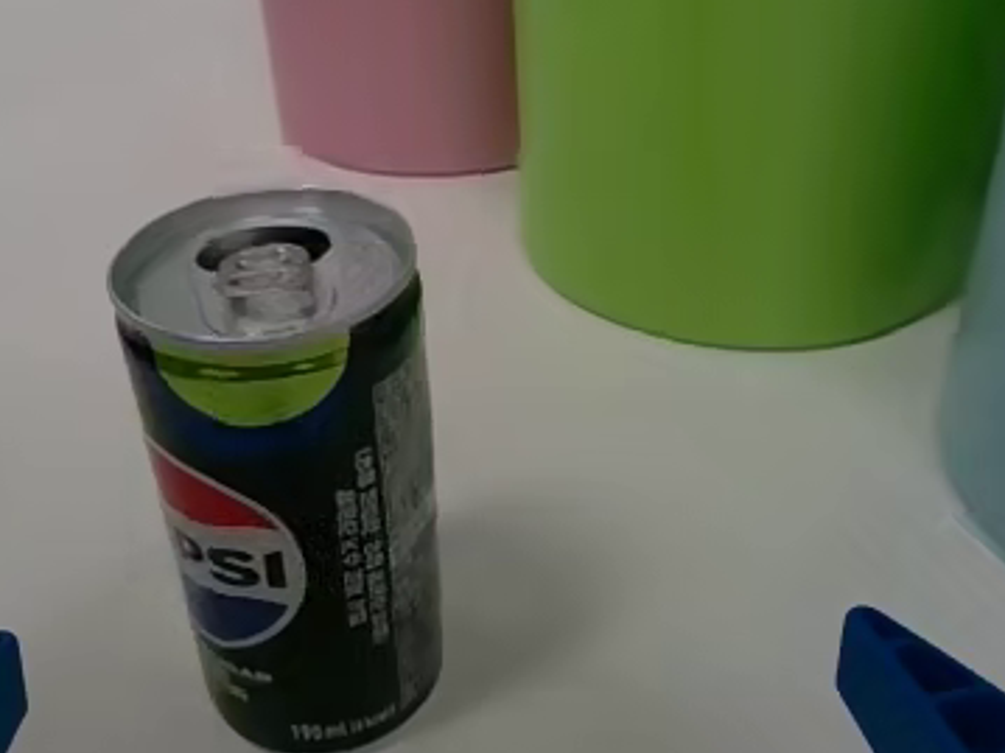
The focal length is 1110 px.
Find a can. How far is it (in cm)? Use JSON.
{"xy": [284, 468], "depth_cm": 17.9}
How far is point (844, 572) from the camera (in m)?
0.262
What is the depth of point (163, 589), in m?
0.268
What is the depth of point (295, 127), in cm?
48.1
